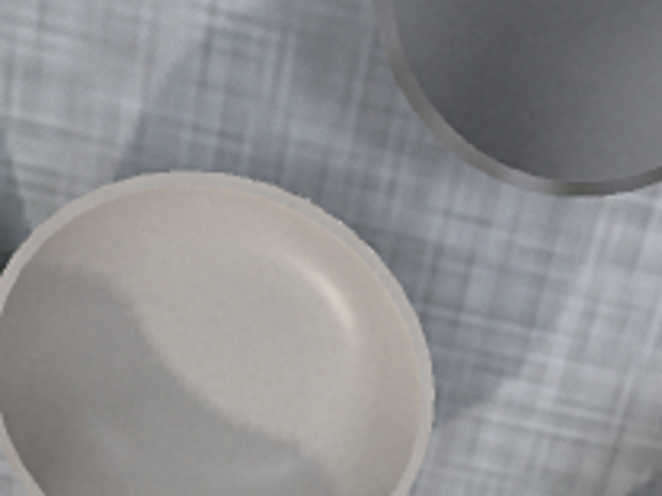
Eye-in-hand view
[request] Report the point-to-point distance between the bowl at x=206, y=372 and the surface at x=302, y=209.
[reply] 0.060 meters.
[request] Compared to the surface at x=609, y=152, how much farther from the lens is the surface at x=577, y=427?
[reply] 0.054 meters.
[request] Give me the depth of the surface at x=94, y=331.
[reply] 0.270 meters.
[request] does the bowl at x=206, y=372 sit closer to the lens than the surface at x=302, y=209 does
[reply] No.
